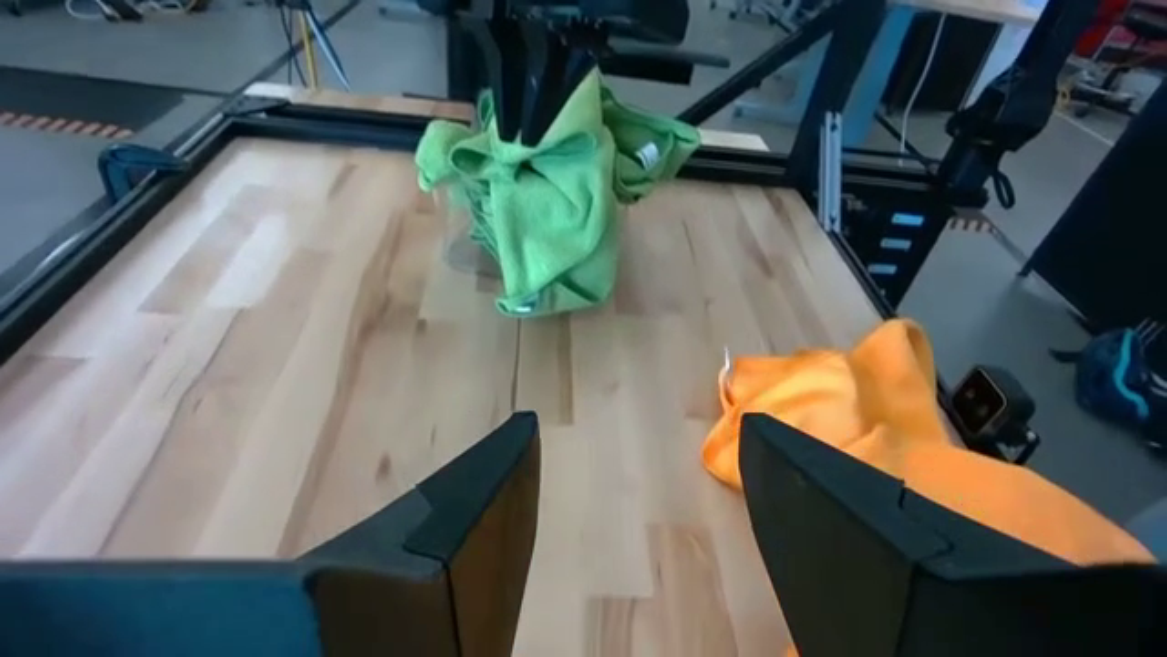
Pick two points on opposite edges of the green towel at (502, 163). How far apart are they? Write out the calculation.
True size ~ 19.1 cm
Edge pixels: (433, 122), (619, 233)
Size in pixels = sqrt((619 - 433)**2 + (233 - 122)**2) = 217 px
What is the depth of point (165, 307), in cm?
47.8
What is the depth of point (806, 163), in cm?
78.9
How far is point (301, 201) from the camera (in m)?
0.623
